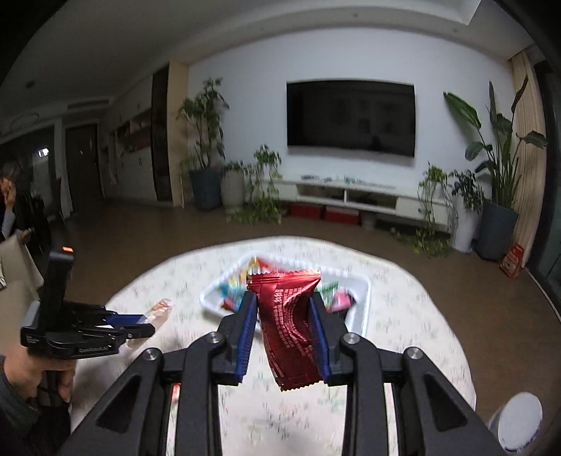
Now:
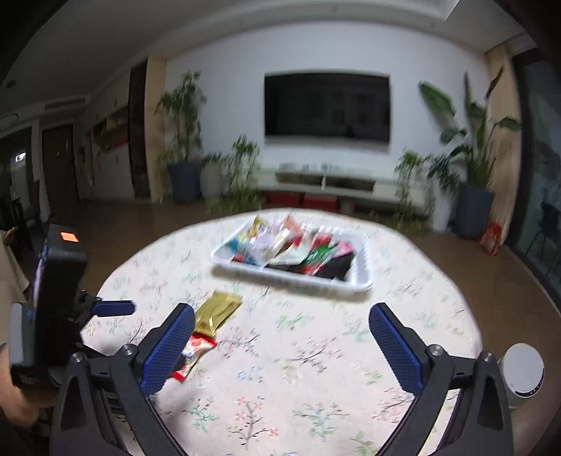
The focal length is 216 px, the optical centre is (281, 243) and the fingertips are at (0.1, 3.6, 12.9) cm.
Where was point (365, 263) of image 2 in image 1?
[362, 318]
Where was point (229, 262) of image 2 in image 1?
[218, 309]
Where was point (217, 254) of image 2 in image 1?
[207, 298]
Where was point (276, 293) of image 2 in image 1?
[260, 346]
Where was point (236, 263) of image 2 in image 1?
[224, 311]
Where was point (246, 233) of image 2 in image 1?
[237, 277]
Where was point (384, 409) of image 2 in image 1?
out of view
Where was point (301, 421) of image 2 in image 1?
out of view
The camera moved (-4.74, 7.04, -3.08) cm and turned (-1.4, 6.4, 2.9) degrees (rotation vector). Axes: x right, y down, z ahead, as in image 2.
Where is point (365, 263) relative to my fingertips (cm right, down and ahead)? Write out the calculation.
Match in image 1: (362, 318)
Lens distortion: too large to triangulate
Depth by eye ≈ 35.4 cm
Right of the camera ≈ 14.6 cm
Down from the camera ≈ 3.4 cm
Offset = (right, down, depth) − fingertips = (14.6, 3.4, 35.4) − (0.1, 3.6, 12.9) = (14.5, -0.2, 22.5) cm
Would closing now pinch that exact spot? no
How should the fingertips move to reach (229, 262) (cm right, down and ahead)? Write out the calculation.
Match in image 1: (218, 309)
Lens distortion: too large to triangulate
Depth by eye ≈ 35.5 cm
Right of the camera ≈ -8.7 cm
Down from the camera ≈ 3.2 cm
Offset = (right, down, depth) − fingertips = (-8.7, 3.2, 35.5) − (0.1, 3.6, 12.9) = (-8.8, -0.4, 22.6) cm
Would closing now pinch that exact spot? no
